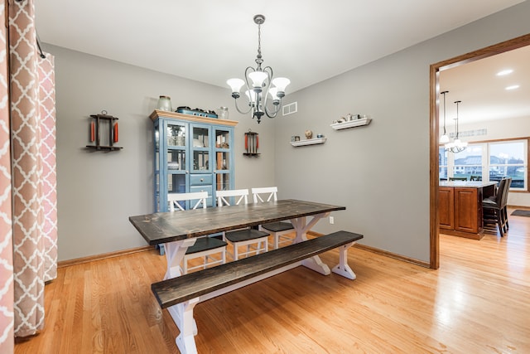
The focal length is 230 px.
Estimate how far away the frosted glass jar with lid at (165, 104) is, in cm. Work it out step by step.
Edges: (164, 95), (164, 111)
Real span ≈ 21.3 cm
Apparent span = 111 - 95 = 16 px
Depth = focal length × real span / apparent span = 230 × 21.3 / 16 = 306.2 cm
